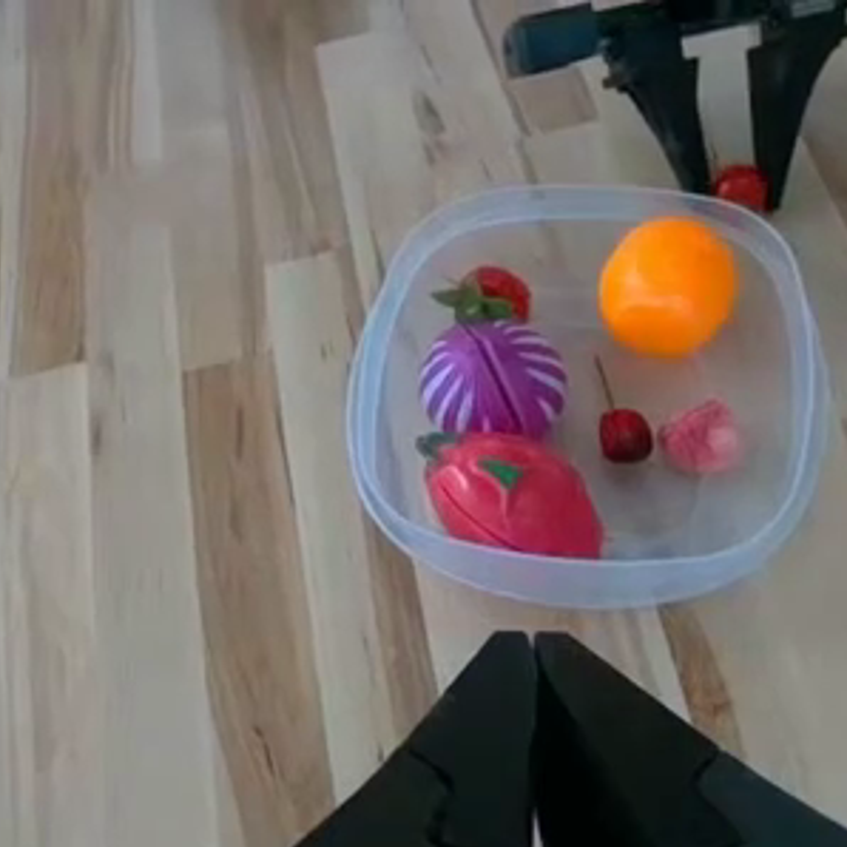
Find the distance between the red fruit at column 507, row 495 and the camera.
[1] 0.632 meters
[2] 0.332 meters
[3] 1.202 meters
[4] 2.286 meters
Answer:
2
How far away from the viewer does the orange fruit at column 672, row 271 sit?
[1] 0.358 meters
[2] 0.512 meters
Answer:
1
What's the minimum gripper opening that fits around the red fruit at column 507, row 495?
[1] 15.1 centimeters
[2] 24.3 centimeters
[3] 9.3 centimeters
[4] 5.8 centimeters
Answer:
4
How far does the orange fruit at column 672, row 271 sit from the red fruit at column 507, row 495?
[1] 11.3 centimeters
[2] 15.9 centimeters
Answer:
1
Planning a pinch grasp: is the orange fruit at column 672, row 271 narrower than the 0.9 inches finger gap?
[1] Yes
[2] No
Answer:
2
